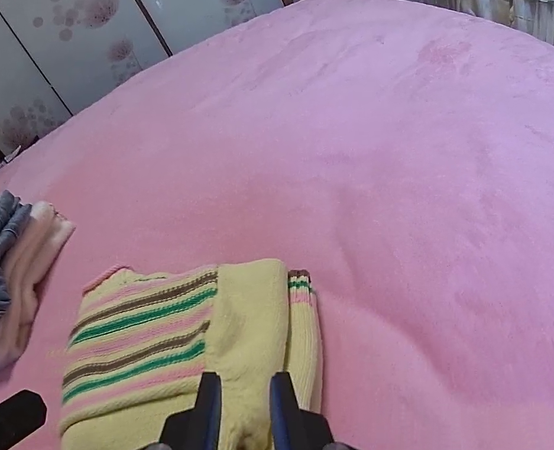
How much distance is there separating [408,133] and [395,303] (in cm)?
19.1

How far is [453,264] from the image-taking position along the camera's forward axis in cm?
21.5

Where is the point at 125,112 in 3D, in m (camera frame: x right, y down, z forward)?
(-0.389, -0.311, 0.867)

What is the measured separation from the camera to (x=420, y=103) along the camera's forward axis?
36.7 cm

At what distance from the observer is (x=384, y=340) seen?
0.652 ft

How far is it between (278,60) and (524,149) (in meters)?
0.518

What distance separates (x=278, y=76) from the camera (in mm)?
584

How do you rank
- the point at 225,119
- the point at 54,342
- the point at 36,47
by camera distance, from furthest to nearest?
the point at 36,47 → the point at 225,119 → the point at 54,342

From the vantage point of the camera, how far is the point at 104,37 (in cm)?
165.9

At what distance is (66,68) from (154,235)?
196.1 centimetres

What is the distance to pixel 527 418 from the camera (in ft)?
0.434

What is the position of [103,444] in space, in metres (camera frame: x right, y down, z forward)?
(-0.100, 0.124, 0.162)

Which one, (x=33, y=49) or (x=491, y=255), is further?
(x=33, y=49)

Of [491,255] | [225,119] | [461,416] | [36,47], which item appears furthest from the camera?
[36,47]

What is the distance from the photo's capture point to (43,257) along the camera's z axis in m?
0.422

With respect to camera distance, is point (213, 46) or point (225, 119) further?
point (213, 46)

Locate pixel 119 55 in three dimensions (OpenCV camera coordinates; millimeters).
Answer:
(-850, -999, 1755)

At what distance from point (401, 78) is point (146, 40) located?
1787 mm

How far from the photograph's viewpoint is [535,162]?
24.7cm

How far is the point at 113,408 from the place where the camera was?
0.172 meters

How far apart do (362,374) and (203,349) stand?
90 millimetres

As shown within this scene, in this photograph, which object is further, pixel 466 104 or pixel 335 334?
pixel 466 104

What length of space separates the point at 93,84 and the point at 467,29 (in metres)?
1.972
